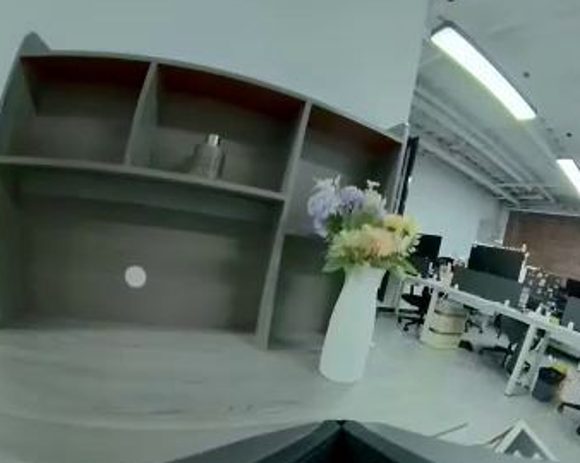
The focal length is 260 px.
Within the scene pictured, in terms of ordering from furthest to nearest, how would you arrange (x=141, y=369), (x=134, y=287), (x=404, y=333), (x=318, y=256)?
(x=404, y=333) > (x=318, y=256) > (x=134, y=287) > (x=141, y=369)

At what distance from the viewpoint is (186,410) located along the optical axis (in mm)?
295

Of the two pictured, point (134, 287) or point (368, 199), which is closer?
point (368, 199)

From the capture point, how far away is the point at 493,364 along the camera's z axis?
201.5 centimetres

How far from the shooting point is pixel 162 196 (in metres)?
0.56

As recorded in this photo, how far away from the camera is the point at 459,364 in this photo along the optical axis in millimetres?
1976

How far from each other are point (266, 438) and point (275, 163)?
1.984 ft

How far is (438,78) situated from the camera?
2205mm

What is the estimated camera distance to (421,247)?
3.01 metres

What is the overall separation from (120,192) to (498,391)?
2663 millimetres

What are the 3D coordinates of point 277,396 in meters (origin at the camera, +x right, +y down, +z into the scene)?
(-0.028, 0.258, 0.355)

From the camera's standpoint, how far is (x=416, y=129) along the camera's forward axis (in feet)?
10.66

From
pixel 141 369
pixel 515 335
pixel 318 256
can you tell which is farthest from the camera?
pixel 515 335

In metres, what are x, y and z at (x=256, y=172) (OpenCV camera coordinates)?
(-0.079, -0.139, 0.623)

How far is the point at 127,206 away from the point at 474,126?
339.2cm

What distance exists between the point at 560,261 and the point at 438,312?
2818 millimetres

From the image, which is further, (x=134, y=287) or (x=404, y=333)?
(x=404, y=333)

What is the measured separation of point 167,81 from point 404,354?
262.2cm

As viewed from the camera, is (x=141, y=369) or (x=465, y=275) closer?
(x=141, y=369)

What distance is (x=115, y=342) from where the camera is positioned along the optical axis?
17.86 inches

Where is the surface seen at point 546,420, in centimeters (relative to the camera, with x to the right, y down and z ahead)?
(187.2, 130.6, 97.9)

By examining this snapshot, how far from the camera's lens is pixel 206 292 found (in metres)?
0.61

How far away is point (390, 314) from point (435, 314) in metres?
1.16
